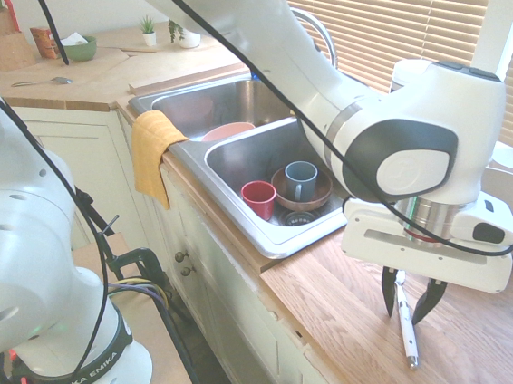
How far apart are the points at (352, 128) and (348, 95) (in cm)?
6.2
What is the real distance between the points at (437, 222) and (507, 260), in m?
0.091
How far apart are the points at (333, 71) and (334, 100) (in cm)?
4.7
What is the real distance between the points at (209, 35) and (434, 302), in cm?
41.5
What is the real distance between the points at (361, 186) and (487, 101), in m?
0.134
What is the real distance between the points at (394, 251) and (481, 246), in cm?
9.8
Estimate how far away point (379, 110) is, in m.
0.318
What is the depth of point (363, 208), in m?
0.443
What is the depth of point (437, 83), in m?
0.322
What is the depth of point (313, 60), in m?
0.375
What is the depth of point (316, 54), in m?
0.376
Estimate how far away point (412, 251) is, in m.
0.436
